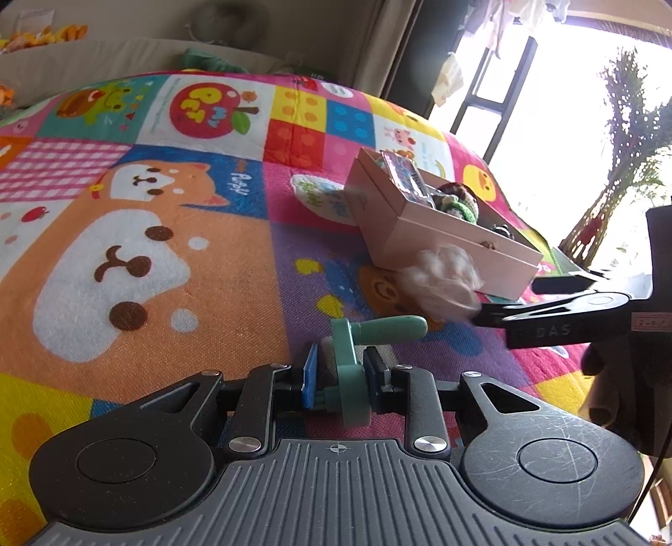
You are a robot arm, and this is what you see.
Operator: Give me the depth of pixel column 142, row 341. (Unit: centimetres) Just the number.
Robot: 13.5
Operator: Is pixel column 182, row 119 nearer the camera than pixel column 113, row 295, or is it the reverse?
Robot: pixel column 113, row 295
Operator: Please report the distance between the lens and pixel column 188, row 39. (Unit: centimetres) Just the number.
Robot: 87.2
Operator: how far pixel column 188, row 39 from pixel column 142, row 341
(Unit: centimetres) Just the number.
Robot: 131.9
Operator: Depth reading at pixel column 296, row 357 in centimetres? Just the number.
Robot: 16.7
